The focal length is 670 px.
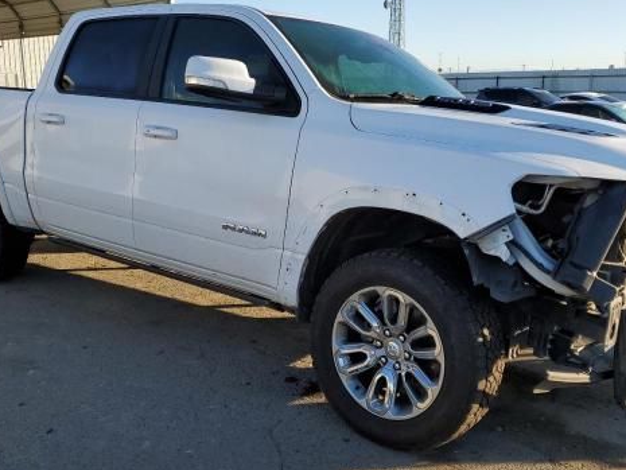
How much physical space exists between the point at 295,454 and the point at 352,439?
315mm

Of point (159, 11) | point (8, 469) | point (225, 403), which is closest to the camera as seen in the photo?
point (8, 469)

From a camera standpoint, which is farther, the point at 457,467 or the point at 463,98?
the point at 463,98

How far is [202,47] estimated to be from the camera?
3.94 meters

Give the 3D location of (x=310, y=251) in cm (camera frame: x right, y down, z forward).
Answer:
(-1, 8, 335)

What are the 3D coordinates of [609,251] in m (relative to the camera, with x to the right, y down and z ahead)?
(1.24, 0.07, 2.80)

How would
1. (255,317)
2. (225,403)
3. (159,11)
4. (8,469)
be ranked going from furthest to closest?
1. (255,317)
2. (159,11)
3. (225,403)
4. (8,469)

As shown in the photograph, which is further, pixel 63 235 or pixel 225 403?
pixel 63 235

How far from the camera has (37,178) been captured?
477cm

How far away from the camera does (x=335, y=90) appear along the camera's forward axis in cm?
350

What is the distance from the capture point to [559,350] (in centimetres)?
301

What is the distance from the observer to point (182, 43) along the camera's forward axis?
4051 mm

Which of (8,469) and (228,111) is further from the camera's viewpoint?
(228,111)

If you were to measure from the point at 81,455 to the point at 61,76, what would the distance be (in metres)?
2.85

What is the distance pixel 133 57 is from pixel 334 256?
1941 millimetres

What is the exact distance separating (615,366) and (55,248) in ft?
19.0

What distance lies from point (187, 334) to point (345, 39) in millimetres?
2216

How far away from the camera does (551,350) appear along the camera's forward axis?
3.03 meters

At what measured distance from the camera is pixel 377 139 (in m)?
3.10

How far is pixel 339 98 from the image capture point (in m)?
3.38

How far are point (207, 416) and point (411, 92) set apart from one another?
7.22 feet

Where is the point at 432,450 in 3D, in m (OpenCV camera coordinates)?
(0.56, 1.01, 3.13)

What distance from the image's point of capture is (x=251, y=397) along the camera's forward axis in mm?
3645
